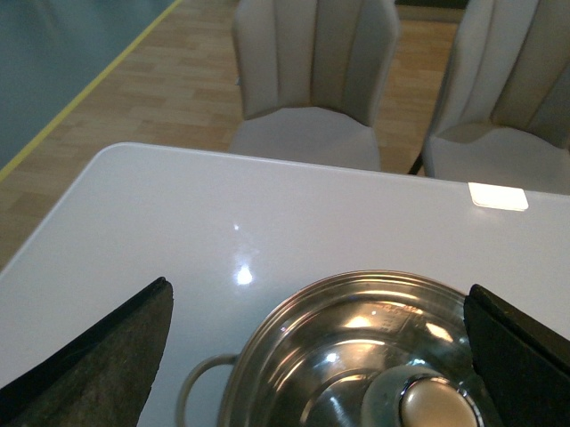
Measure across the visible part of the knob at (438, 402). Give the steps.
True span ≈ 3.6 cm
Edge pixels: (401, 402), (468, 402)
Span in pixels = 468 - 401 = 67 px
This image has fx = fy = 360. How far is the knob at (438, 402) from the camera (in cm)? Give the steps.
Depth = focal length * true span / span in pixels = 360 * 3.6 / 67 = 19.3 cm
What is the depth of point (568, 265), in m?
0.50
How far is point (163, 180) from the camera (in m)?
0.60
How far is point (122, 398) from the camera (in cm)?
7.6
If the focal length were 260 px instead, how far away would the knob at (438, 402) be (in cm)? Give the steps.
Depth = focal length * true span / span in pixels = 260 * 3.6 / 67 = 14.0 cm
